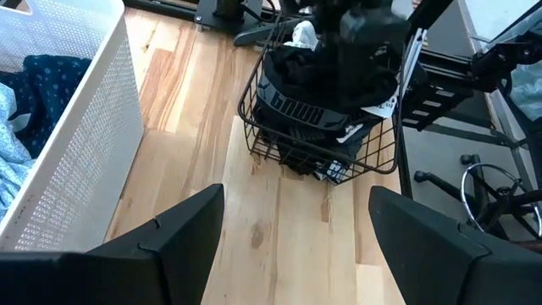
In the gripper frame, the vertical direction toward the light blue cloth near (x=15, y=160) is down.
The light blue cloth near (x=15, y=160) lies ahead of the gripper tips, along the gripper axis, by 15.0 centimeters.
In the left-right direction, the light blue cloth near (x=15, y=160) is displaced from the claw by 26.2 centimeters left.
